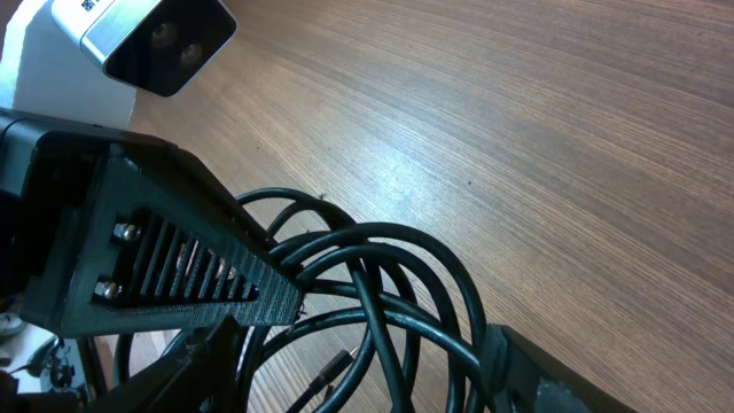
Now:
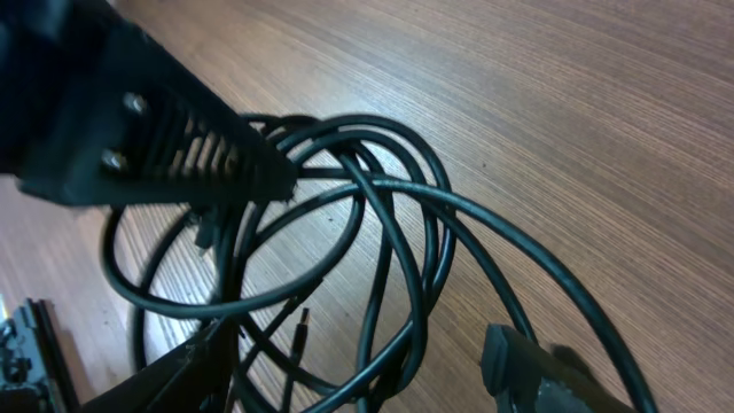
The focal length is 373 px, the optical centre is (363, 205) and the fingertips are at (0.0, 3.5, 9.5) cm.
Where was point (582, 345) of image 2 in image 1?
[561, 351]
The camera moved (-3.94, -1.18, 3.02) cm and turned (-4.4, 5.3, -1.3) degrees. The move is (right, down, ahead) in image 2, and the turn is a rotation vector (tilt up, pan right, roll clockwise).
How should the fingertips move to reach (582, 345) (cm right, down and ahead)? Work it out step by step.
Match in image 1: (561, 351)
Lens distortion: small
Corrected for the turn = (561, 351) rotated by (4.4, -5.3, 1.3) degrees = (512, 317)
Disparity in x = 512 − 582 = -70 px
Pixels from centre = 512 − 363 = 149 px
Depth = (focal length × move right − pixels from centre × move ahead) / disparity = (373 × (-3.94) − 149 × 3.02) / (-70) = (-1469.62 − 449.98) / (-70) = -1919.6 / (-70) = 27.4 cm
Right of the camera ≈ 16.3 cm
Down from the camera ≈ 10.4 cm
Offset = (right, down, depth) − fingertips = (16.3, 10.4, 27.4) − (0.0, 3.5, 9.5) = (16.3, 6.9, 17.9) cm
Would the fingertips close on that exact spot? no
